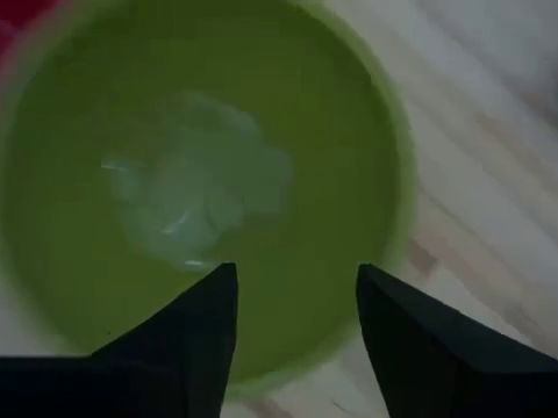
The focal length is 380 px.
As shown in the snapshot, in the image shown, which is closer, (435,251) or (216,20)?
(216,20)

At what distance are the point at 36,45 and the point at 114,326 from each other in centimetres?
13.6

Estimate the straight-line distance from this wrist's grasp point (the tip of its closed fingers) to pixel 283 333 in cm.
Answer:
8.0

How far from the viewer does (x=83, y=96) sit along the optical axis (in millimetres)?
192

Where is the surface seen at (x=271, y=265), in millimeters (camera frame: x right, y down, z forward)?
(-5, 33, 219)

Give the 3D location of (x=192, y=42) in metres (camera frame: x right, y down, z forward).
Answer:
(-0.046, -0.088, 0.197)

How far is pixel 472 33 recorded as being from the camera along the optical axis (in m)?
0.242

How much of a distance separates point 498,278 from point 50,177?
0.865 ft

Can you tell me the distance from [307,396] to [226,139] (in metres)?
0.166

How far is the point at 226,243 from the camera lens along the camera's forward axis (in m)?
0.231

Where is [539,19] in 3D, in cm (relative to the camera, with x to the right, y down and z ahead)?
(16.4, -12.0, 24.3)

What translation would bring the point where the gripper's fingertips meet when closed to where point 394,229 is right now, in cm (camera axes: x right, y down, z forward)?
(4.5, -1.0, 5.8)

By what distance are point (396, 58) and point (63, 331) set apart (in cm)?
24.0

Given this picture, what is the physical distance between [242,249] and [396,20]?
17.5cm

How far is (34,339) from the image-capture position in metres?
0.229

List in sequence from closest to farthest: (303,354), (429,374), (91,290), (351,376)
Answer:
1. (429,374)
2. (303,354)
3. (91,290)
4. (351,376)

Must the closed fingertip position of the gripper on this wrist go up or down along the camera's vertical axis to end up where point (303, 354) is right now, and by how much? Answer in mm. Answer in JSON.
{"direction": "down", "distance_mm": 44}

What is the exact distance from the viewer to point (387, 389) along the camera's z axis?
0.086 m

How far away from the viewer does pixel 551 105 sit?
24.0cm

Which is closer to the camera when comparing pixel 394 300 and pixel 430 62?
pixel 394 300

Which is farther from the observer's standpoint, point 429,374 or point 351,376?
point 351,376

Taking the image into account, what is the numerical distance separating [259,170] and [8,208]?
0.134 meters

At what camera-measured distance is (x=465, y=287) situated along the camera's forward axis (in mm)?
233

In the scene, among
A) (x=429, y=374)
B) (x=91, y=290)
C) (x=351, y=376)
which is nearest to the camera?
(x=429, y=374)

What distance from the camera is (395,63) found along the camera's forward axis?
0.240m

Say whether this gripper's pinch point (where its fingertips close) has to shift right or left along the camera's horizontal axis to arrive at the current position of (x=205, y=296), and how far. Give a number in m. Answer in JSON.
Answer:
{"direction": "left", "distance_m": 0.021}

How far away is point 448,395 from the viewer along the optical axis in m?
0.063
